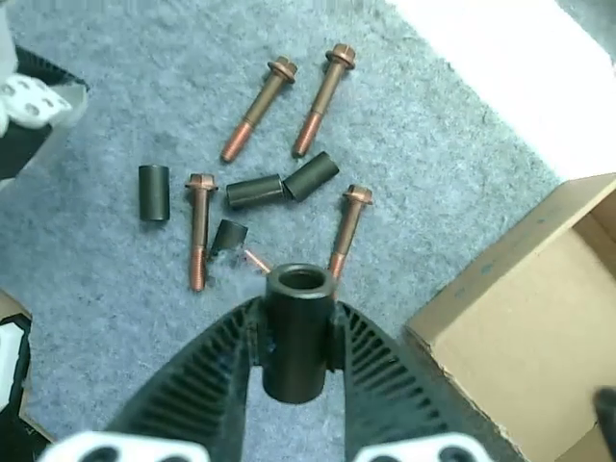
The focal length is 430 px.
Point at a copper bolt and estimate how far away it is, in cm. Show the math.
Position in the image: (283, 69)
Edge pixels: (236, 157), (287, 59)
Size in the image = √((287 − 236)² + (157 − 59)²) = 110 px
Real size ≈ 6.9 cm
Distance = focal length × real size ÷ size in the image = 430 × 6.9 ÷ 110 = 27.0 cm
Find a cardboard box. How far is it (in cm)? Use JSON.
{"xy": [521, 331], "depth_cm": 29.7}
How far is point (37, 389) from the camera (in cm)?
27.1
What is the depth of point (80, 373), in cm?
27.3
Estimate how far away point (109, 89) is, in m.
0.274
